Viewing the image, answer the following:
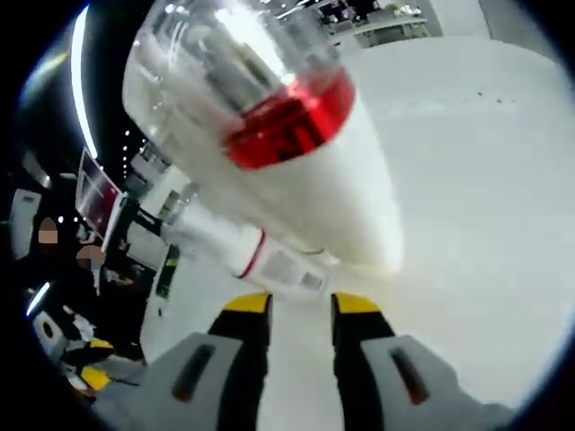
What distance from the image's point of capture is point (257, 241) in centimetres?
8.7

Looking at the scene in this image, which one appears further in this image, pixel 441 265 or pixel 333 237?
pixel 441 265

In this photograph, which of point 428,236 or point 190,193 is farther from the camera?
point 428,236

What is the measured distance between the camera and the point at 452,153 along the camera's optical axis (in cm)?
13.5

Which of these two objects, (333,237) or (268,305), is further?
(268,305)

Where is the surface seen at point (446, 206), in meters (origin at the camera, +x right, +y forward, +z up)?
(0.119, 0.119, 0.003)

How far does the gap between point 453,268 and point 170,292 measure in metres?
0.434

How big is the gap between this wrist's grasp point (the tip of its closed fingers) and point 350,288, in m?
0.028

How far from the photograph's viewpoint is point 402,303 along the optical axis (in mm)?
105

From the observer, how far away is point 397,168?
16.6cm

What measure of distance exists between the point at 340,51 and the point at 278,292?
192.8 cm

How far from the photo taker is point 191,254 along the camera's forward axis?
1.008ft

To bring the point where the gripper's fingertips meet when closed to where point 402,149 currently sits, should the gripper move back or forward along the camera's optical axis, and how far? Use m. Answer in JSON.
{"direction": "forward", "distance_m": 0.047}

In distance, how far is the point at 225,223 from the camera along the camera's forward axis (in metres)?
0.079

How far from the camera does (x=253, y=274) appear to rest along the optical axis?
0.286 feet

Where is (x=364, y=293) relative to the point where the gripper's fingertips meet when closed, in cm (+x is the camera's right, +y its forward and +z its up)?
(3.6, -0.3, -0.6)

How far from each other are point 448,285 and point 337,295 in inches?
3.14

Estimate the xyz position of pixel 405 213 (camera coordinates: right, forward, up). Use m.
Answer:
(0.087, 0.139, -0.002)

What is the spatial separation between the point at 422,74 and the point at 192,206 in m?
0.413

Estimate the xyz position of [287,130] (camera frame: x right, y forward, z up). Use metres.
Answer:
(-0.003, 0.039, 0.017)

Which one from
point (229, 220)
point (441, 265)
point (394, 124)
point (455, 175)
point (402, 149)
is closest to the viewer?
point (229, 220)

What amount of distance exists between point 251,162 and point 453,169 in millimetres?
176

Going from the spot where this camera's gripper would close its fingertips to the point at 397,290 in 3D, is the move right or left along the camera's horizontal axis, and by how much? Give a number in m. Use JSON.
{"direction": "right", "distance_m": 0.057}

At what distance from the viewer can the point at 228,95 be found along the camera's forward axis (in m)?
0.038

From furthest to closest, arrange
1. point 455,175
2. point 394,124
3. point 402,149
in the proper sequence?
point 394,124 → point 402,149 → point 455,175

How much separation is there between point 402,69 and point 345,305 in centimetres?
44.4

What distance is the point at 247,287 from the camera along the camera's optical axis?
0.622 feet
